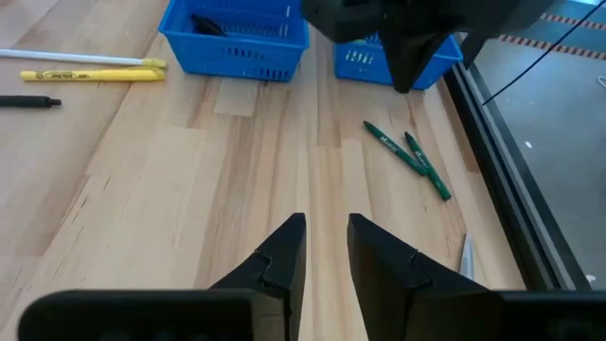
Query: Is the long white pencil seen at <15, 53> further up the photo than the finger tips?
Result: yes
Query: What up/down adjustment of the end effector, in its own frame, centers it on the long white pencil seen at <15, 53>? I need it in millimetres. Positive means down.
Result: -60
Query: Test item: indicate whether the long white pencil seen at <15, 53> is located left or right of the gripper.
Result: left
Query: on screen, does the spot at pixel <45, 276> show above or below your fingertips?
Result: below
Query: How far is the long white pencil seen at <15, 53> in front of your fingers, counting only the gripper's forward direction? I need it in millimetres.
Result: 255
